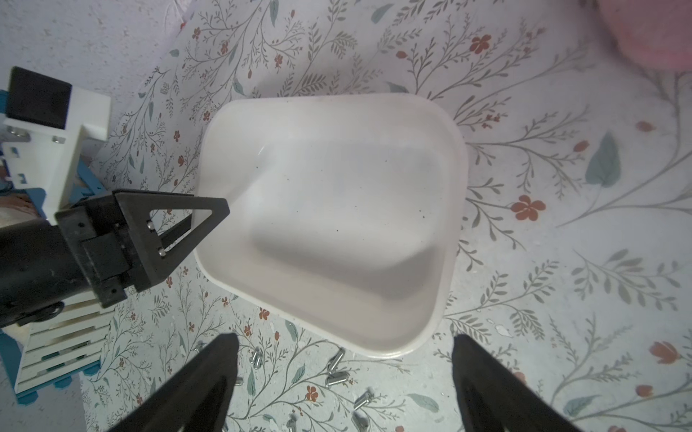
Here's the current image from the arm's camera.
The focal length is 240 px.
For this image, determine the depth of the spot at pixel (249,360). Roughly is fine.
About 292 mm
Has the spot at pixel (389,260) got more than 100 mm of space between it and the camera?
Yes
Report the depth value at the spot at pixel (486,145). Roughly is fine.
About 190 mm
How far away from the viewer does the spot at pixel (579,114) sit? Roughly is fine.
About 166 mm
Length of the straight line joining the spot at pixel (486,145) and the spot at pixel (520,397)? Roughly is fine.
About 171 mm
